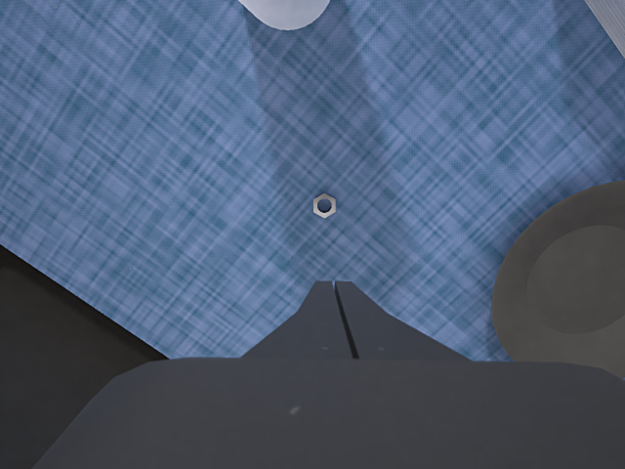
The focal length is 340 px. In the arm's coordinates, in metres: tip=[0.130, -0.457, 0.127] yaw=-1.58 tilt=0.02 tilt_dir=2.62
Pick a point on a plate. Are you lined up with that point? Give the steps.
Plate: at (567, 284)
Spot straight below the gripper: (325, 220)
Gap right in the image ≈ 0.191 m
Gap up in the image ≈ -0.048 m
Image right, in the arm's axes = (cos(yaw), sin(yaw)) = (cos(-1.58), sin(-1.58)) = (-0.009, -1.000)
Image up, in the arm's axes = (-sin(yaw), cos(yaw)) = (1.000, -0.009)
Move = gap right × image right + gap up × image up = 0.191 × (-0.009, -1.000) + (-0.048) × (1.000, -0.009) = (-0.050, -0.191) m
Goal = tip + move = (0.130, -0.457) + (-0.050, -0.191) = (0.080, -0.648) m
Distance to move = √((-0.050)² + (-0.191)²) = 0.197 m
Lined up (within 0.02 m)? 0.197 ≥ 0.02, so no
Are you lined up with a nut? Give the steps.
Nut: at (327, 211)
Spot straight below the gripper: (325, 220)
Gap right in the image ≈ 0.001 m
Gap up in the image ≈ 0.009 m
Image right, in the arm's axes = (cos(yaw), sin(yaw)) = (cos(-1.58), sin(-1.58)) = (-0.009, -1.000)
Image up, in the arm's axes = (-sin(yaw), cos(yaw)) = (1.000, -0.009)
Move = gap right × image right + gap up × image up = 0.001 × (-0.009, -1.000) + 0.009 × (1.000, -0.009) = (0.009, -0.001) m
Goal = tip + move = (0.130, -0.457) + (0.009, -0.001) = (0.139, -0.458) m
Distance to move = √(0.009² + (-0.001)²) = 0.009 m
Lined up (within 0.02 m)? 0.009 < 0.02, so yes
